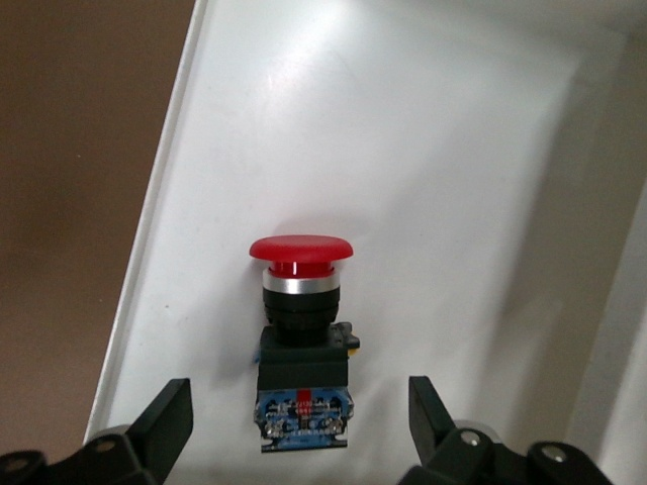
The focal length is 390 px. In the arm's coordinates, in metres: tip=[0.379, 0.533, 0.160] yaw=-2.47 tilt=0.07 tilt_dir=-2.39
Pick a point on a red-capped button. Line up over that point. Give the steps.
Red-capped button: at (297, 255)
Going straight down, the gripper lands at: (300, 386)
Offset right in the picture: about 0.000 m
Offset up in the picture: about 0.058 m
Picture right, in the arm's axes = (cos(yaw), sin(yaw)) = (cos(-2.47), sin(-2.47)) = (-0.783, -0.622)
Picture up, in the arm's axes = (-sin(yaw), cos(yaw)) = (0.622, -0.783)
Move = offset right * picture right + offset up * picture up = 0.000 * (-0.783, -0.622) + 0.058 * (0.622, -0.783) = (0.036, -0.045) m
Goal = tip + move = (0.379, 0.533) + (0.036, -0.045) = (0.415, 0.488) m
Length of the move = sqrt(0.036^2 + (-0.045)^2) = 0.058 m
Already lined up (within 0.02 m)? 0.058 >= 0.02, so no
